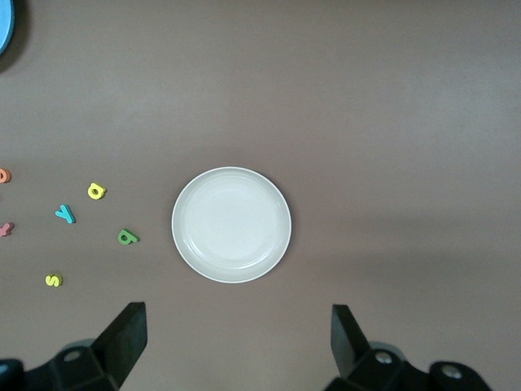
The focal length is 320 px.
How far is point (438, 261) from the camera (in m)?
0.541
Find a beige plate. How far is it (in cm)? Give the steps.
Position in the image: (231, 225)
Opposite edges: (172, 225), (291, 225)
Span in the image = 291 - 172 = 119 px
Physical span ≈ 19.9 cm
Distance from the camera = focal length × physical span / span in the image = 320 × 19.9 / 119 = 53.5 cm
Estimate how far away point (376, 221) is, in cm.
53.4
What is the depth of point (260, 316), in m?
0.571
